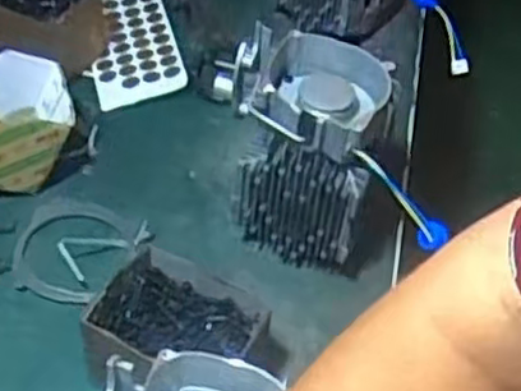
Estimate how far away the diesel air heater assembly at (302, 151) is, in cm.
86.1
